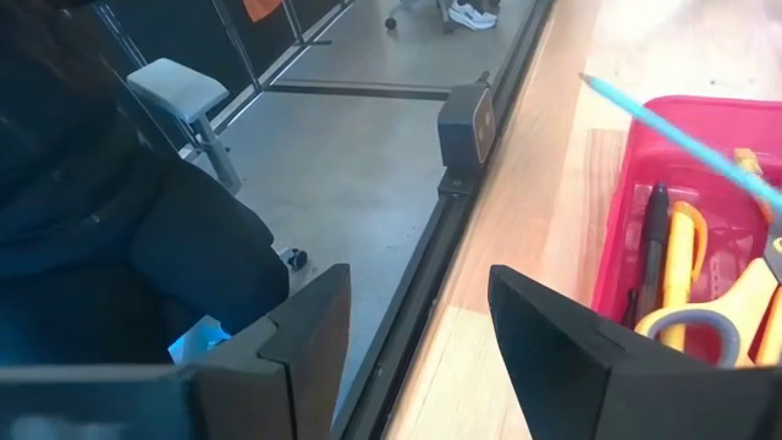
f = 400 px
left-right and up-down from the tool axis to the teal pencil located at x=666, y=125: 16.5 cm to the right, 2.6 cm up
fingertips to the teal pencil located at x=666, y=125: 23.0 cm
